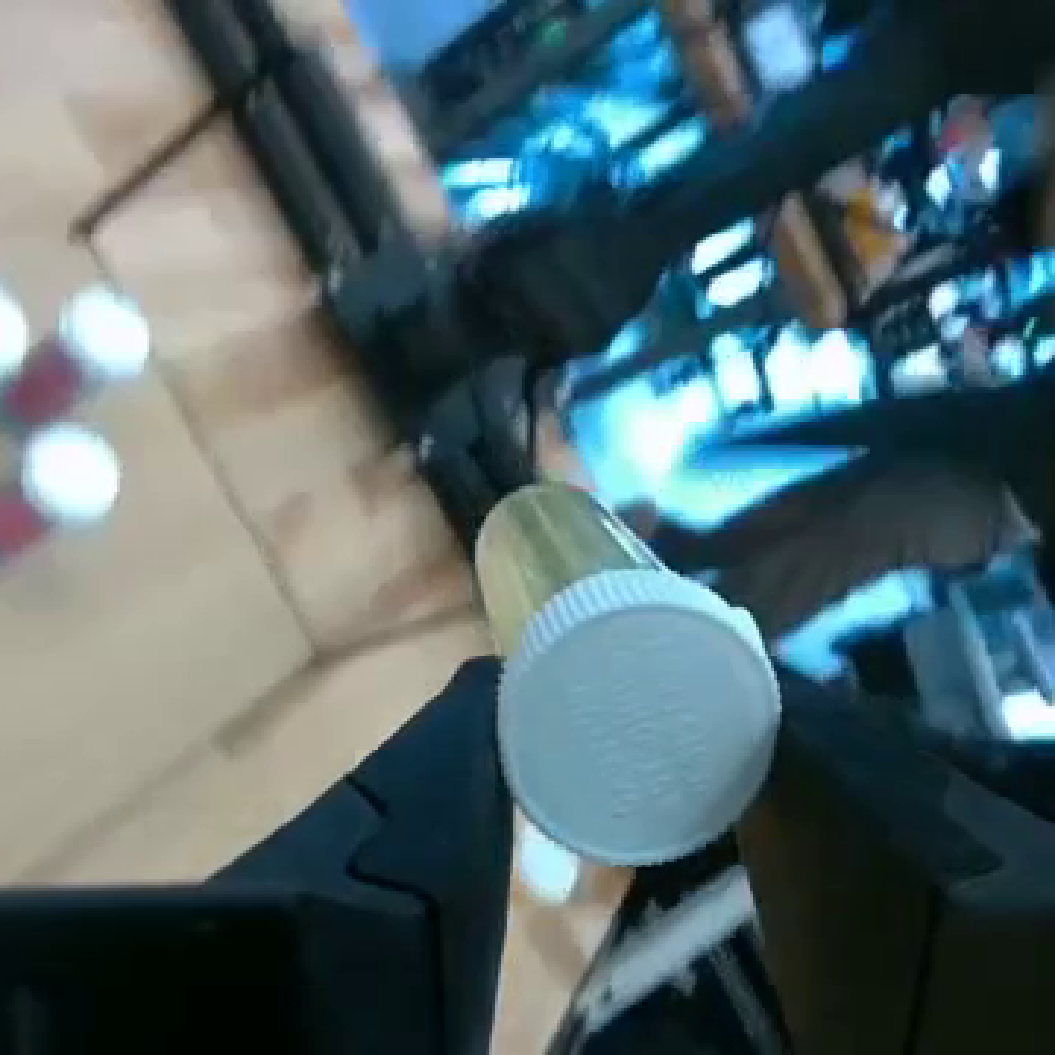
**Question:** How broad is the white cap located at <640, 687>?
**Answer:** About 2.6 centimeters

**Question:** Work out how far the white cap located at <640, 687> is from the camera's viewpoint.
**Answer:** About 8.6 centimeters

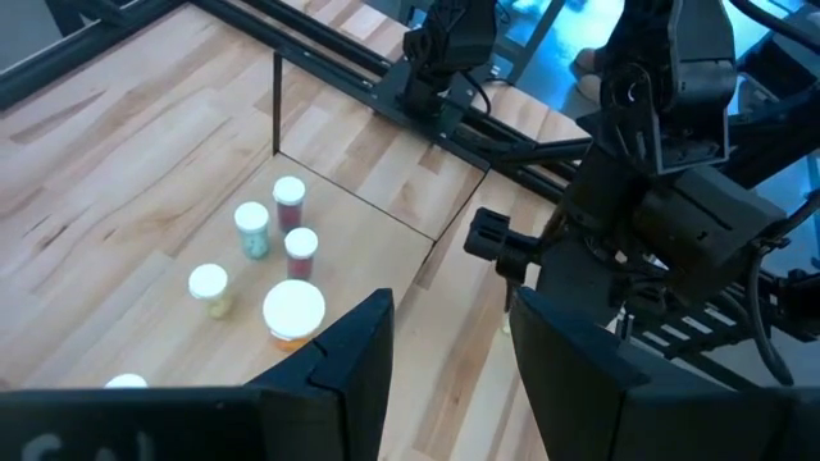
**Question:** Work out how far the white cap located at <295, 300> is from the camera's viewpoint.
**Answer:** About 31.6 centimeters

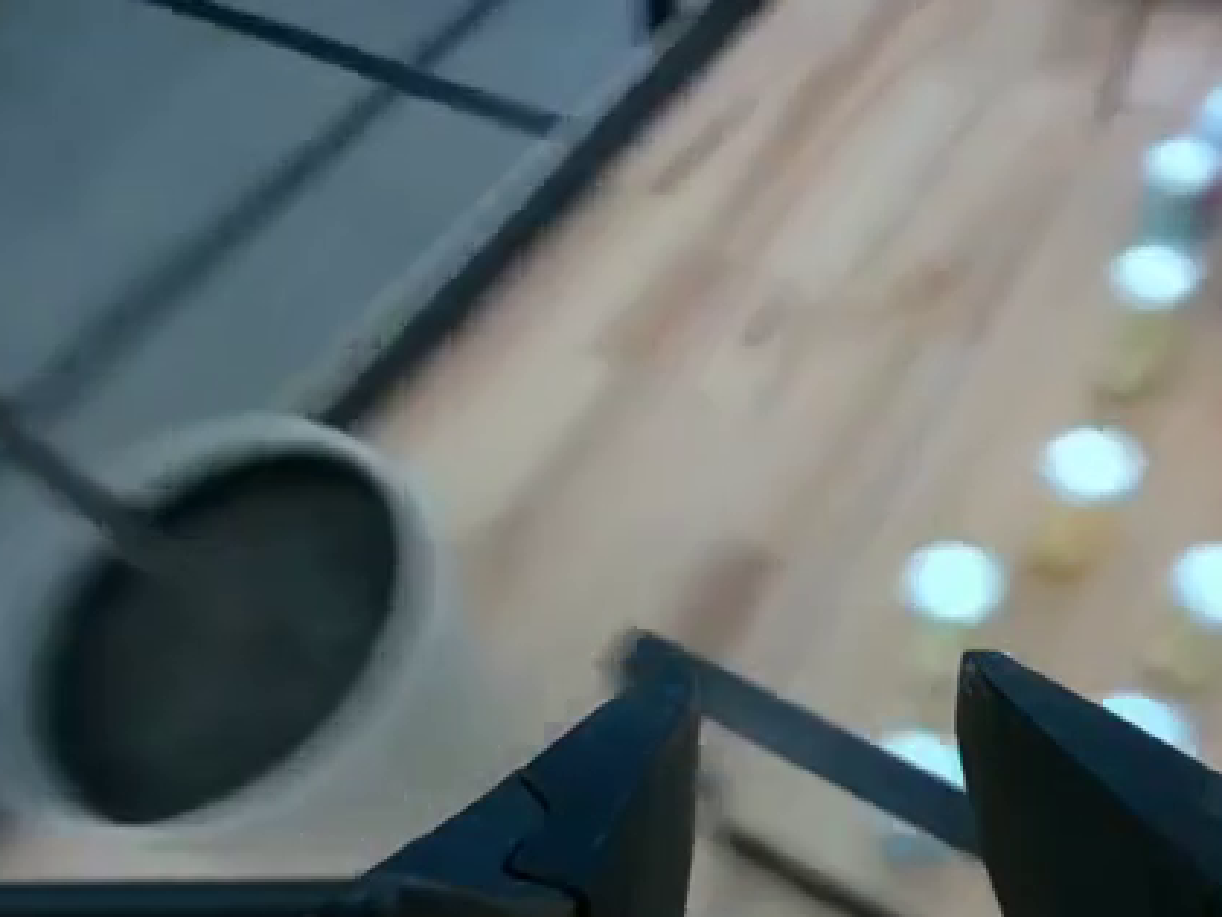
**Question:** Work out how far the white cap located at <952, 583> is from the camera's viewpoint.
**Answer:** About 28.5 centimeters

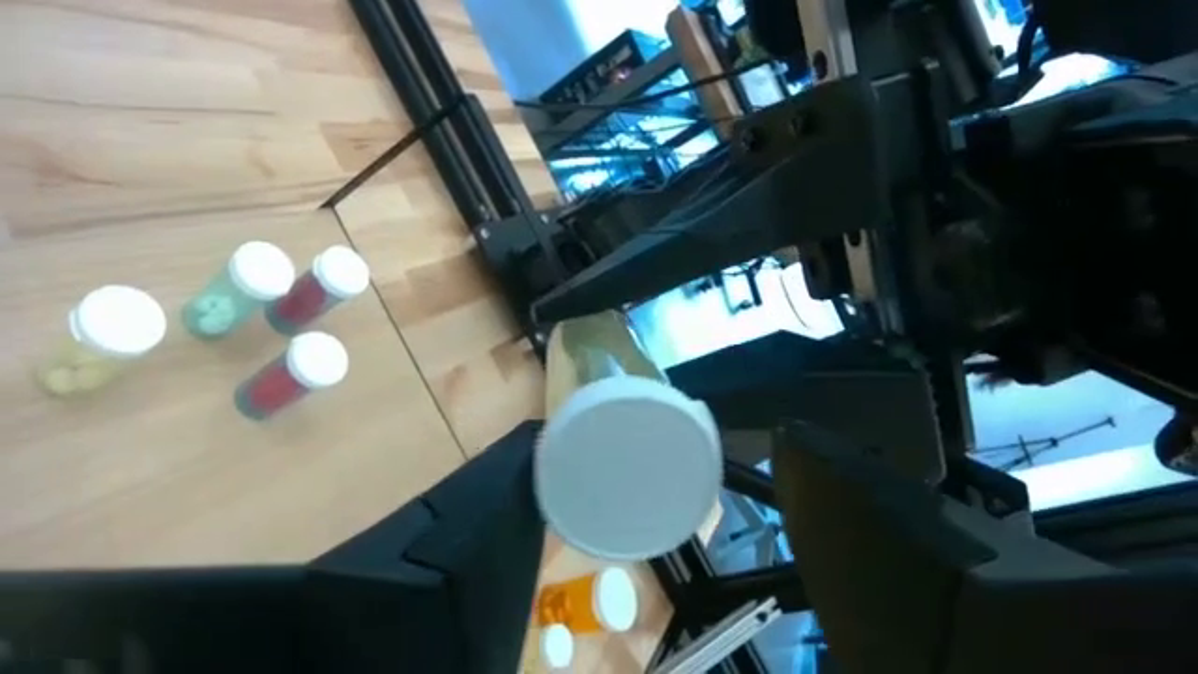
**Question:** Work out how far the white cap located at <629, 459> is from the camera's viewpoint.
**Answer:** About 8.8 centimeters

